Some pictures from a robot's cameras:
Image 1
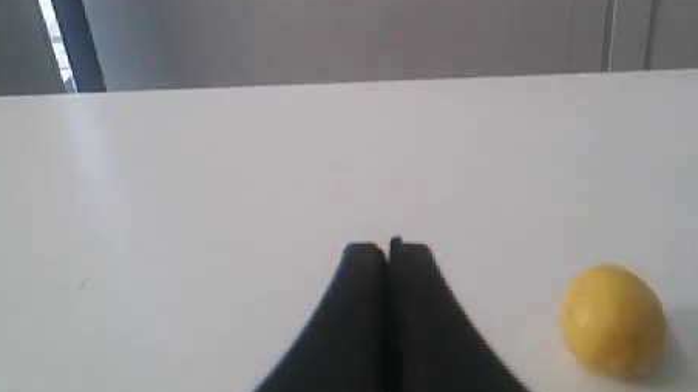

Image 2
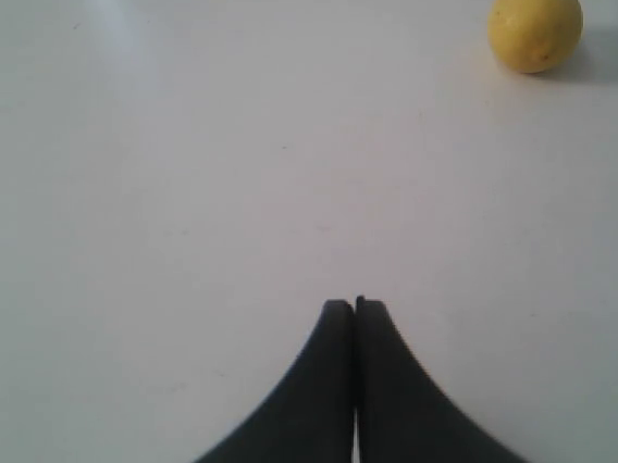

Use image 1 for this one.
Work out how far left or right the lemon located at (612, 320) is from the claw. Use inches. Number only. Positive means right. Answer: +4.8
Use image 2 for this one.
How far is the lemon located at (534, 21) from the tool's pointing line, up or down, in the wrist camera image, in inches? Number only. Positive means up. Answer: +2.3
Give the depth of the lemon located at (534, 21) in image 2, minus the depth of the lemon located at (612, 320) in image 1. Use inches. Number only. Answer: -3.4
